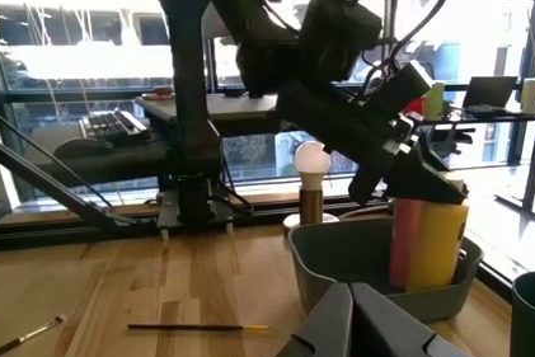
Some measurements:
end effector lateral offset to the yellow bottle - 116 mm to the right.
the yellow bottle depth along approach from the gripper tips - 301 mm.
